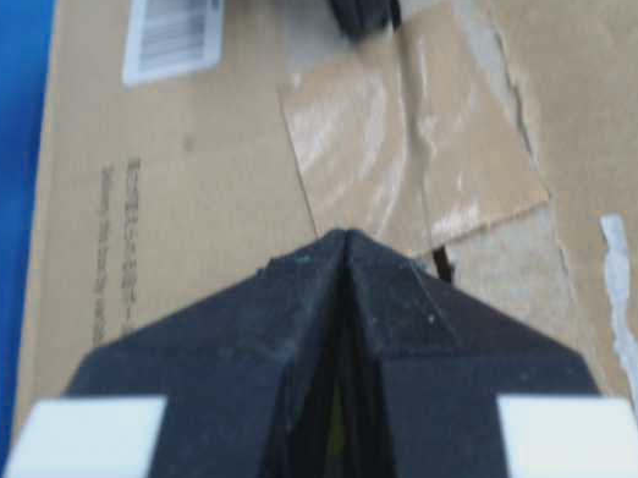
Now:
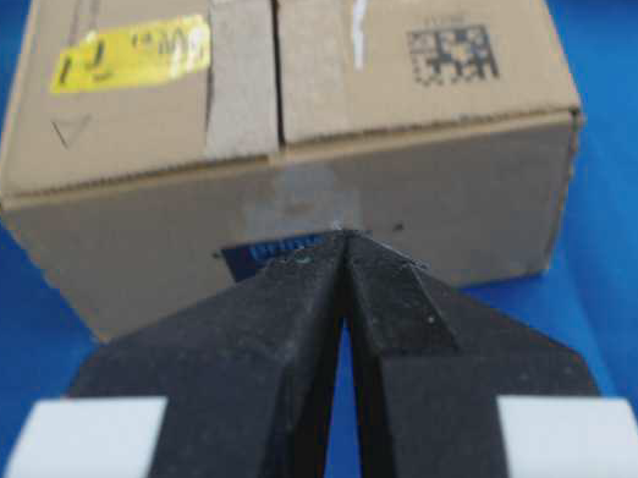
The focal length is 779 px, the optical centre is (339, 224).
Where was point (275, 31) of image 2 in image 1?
hidden
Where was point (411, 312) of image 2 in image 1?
on the gripper
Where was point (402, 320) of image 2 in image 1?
on the gripper
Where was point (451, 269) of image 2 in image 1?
out of view
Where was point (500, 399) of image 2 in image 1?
on the gripper
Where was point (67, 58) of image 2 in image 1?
hidden
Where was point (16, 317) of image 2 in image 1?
out of view
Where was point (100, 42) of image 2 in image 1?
hidden
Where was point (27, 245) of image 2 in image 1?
out of view
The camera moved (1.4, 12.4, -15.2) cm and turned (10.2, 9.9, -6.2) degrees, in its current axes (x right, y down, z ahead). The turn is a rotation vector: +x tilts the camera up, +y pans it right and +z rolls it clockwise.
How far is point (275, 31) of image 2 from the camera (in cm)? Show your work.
Match in image 1: hidden, so can't triangulate
Depth ≈ 30.2 cm
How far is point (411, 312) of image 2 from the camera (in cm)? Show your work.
Match in image 1: it moves with the camera, so can't triangulate
Depth ≈ 9.3 cm
